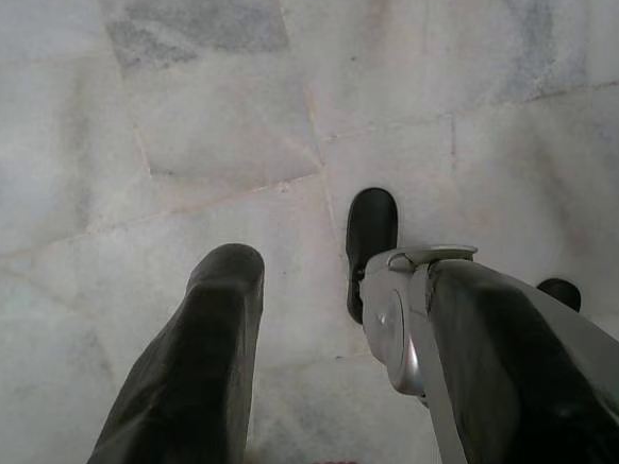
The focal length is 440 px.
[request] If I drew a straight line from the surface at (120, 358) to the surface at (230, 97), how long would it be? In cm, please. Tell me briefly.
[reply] approx 43.2 cm
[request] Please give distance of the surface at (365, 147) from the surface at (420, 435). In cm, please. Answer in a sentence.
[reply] I get 44.5 cm.
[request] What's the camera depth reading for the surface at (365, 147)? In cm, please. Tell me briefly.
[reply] Somewhere near 62.4 cm.
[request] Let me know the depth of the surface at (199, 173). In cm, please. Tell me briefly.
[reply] 63.7 cm or so.
